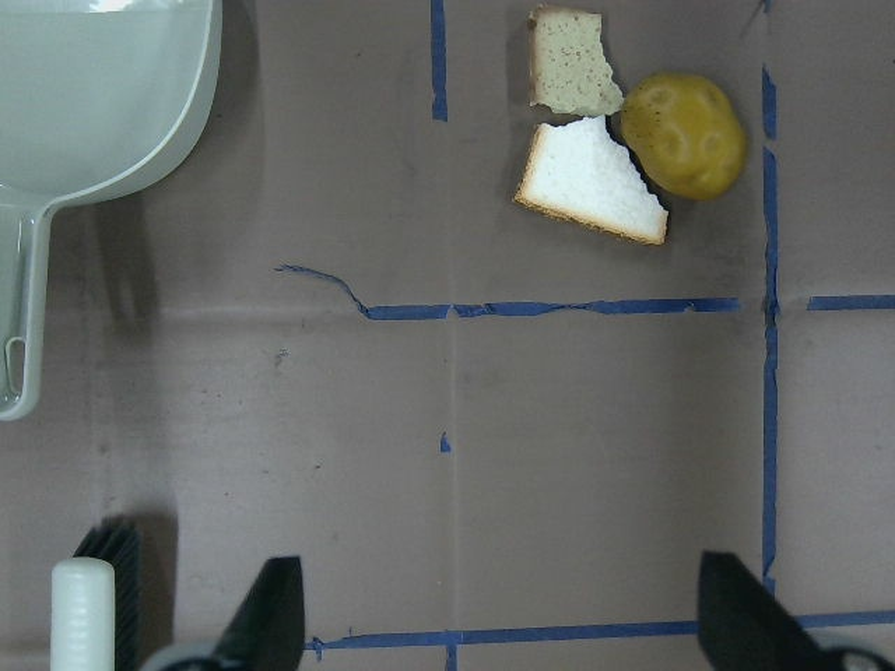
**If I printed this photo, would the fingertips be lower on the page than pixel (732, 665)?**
No.

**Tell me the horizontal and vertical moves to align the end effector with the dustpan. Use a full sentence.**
In the plane normal to the approach direction, the tool must move to align with the dustpan by 25 centimeters left and 20 centimeters up.

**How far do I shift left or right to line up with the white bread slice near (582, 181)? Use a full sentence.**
The left/right gap between the gripper fingers and the white bread slice near (582, 181) measures 8 centimeters right.

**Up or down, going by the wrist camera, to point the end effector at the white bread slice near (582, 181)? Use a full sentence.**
In the camera picture, the jaws need to travel toward the white bread slice near (582, 181) by going up.

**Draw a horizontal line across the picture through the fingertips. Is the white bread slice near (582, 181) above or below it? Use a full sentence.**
The white bread slice near (582, 181) appears above the fingertips in the picture.

